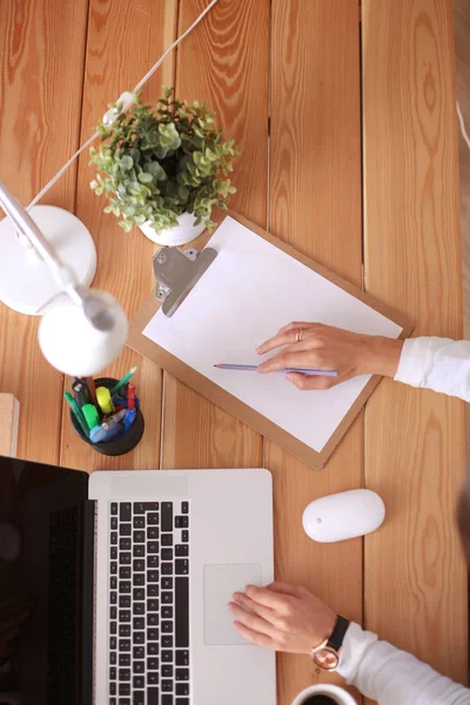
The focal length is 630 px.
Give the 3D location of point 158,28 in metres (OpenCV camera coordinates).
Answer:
(-0.12, -0.51, 1.00)

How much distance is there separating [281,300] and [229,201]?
0.17 meters

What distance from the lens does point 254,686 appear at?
0.83m

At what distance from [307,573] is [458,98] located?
1.36 meters

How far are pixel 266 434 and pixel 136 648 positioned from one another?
33 centimetres

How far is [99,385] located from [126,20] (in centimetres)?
59

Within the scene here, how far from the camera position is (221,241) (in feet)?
3.09

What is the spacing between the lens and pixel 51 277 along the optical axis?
0.86m

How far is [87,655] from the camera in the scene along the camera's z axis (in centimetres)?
79

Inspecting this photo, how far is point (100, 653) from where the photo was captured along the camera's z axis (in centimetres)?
83

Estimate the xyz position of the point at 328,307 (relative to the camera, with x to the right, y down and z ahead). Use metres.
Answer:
(0.14, -0.07, 0.93)

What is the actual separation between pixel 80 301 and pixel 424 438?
573 millimetres

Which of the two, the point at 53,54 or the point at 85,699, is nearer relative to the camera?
the point at 85,699

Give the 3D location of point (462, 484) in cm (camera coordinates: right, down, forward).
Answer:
(32, 19, 90)

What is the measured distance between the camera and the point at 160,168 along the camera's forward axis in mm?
763

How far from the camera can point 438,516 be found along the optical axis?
88 centimetres

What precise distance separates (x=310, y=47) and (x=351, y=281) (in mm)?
386

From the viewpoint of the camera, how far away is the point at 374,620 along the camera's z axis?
0.86 m

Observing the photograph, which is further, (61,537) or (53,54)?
(53,54)

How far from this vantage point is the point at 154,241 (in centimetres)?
94

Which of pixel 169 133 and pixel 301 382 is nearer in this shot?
pixel 169 133
